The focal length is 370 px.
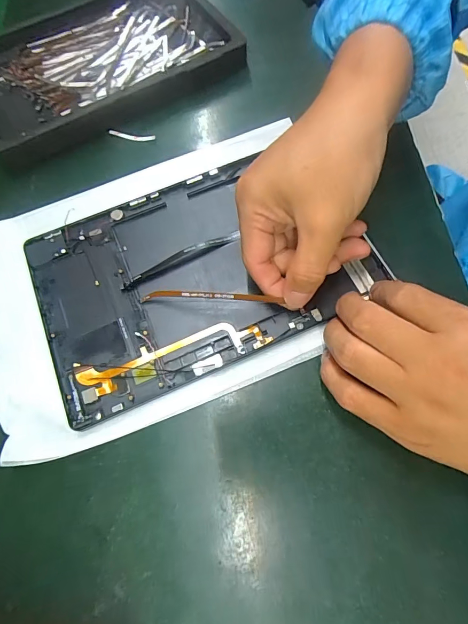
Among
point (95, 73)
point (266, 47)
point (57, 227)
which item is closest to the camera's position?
point (57, 227)

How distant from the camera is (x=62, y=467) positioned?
23.3 centimetres

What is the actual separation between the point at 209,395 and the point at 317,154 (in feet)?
0.516

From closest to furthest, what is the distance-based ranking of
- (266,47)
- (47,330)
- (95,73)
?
(47,330) < (95,73) < (266,47)

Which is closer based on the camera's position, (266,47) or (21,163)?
(21,163)

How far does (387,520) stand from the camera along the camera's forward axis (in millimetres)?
213

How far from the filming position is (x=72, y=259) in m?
0.283

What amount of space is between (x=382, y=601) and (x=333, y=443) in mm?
82

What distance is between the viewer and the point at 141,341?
255mm

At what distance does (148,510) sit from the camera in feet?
0.725

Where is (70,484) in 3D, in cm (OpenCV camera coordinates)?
(-10.1, 10.6, 22.9)

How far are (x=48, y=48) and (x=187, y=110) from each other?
5.94 inches

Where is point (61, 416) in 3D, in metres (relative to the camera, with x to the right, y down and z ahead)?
(-0.109, 0.067, 0.237)

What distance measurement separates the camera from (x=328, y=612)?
0.649 ft

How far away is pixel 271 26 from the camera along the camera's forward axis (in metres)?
0.399

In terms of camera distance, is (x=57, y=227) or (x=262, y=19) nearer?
(x=57, y=227)

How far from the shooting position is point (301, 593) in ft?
0.662

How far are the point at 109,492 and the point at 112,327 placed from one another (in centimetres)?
10.5

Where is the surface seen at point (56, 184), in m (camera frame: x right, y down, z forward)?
(-0.148, -0.106, 0.310)

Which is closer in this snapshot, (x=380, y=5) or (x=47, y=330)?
(x=380, y=5)

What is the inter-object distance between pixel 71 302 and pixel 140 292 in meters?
0.050

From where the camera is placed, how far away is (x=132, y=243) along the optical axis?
0.944 ft

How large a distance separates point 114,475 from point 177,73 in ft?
1.079
